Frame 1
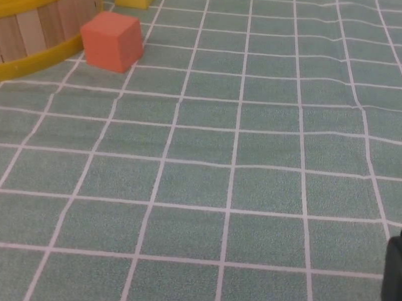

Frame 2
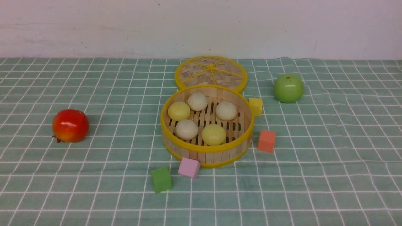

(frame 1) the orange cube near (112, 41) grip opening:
0.05 m
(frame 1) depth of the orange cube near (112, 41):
0.37 m
